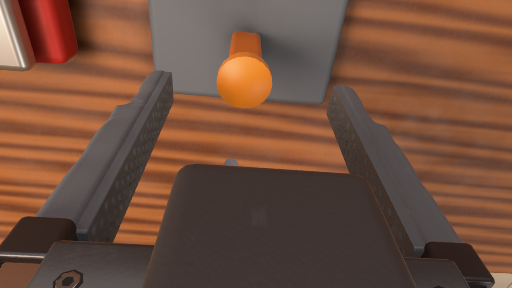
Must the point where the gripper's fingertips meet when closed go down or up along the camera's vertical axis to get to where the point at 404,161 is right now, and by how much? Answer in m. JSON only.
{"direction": "down", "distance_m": 0.032}

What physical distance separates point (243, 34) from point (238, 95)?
0.221 ft

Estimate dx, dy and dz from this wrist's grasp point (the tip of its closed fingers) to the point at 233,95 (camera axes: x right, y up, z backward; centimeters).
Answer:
(-1.0, 0.0, -0.7)

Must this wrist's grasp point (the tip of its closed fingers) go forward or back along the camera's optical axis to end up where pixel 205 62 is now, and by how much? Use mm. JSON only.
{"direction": "forward", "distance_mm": 78}

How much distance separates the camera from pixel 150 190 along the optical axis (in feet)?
1.142

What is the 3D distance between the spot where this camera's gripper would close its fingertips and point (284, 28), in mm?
89

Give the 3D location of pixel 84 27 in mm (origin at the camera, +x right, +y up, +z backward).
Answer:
(-133, 90, -250)

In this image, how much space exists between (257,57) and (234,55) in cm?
1.2

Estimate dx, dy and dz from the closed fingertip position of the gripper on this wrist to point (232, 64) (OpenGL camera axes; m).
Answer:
(-0.010, 0.015, 0.000)

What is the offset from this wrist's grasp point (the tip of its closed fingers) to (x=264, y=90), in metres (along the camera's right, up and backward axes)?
(0.006, 0.003, -0.007)

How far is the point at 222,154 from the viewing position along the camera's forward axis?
1.057 ft

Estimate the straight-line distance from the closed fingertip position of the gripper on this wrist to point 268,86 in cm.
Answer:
1.2

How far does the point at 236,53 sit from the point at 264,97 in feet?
0.091

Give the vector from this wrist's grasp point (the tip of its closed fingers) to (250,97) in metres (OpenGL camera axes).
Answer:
(-0.001, -0.001, -0.007)

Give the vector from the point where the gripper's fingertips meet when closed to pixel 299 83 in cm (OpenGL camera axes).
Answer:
(3.6, 2.2, -8.9)

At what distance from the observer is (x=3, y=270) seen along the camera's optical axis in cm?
6.5

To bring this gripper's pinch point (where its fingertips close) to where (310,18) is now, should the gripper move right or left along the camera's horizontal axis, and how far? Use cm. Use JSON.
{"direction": "right", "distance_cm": 4.0}

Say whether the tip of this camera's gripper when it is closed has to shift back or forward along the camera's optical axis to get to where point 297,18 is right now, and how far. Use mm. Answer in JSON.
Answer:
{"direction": "forward", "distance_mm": 61}

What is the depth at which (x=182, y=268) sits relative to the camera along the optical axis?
3.5 centimetres

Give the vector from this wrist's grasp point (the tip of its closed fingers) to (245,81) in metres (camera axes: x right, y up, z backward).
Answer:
(-0.004, 0.007, -0.002)
